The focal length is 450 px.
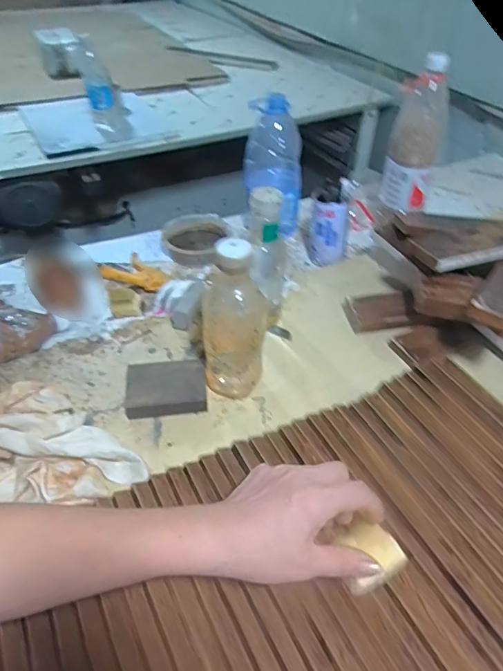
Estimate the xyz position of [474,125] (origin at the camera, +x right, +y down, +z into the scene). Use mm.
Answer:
(624, -588, 1274)

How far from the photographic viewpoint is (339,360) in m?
0.645

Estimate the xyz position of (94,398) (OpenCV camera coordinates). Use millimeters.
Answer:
(-204, 82, 591)

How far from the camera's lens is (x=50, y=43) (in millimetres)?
1410

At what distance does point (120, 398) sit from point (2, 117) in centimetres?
105.1

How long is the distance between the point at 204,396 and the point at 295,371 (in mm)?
142

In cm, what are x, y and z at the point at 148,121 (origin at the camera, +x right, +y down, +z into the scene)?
(-29.8, -61.6, 131.0)

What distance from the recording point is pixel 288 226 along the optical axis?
0.877 m

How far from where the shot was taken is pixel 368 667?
13.37 inches

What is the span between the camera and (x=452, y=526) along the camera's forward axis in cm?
41.8

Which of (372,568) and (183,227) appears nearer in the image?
(372,568)

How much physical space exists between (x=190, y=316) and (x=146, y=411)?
0.173 metres

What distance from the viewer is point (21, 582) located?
288 mm

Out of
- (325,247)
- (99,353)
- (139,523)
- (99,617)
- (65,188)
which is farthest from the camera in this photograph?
(65,188)

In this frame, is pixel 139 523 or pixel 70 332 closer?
pixel 139 523

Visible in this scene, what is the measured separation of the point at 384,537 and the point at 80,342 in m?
0.478

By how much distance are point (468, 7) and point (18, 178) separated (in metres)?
1.255

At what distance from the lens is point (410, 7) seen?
1249 millimetres

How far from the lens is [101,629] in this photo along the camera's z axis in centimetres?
35.7

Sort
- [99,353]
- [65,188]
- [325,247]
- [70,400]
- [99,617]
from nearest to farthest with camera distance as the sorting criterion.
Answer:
[99,617]
[70,400]
[99,353]
[325,247]
[65,188]

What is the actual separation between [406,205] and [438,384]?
42.0cm

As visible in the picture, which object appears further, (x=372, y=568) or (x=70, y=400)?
(x=70, y=400)

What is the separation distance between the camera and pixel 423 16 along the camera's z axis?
1.196 meters
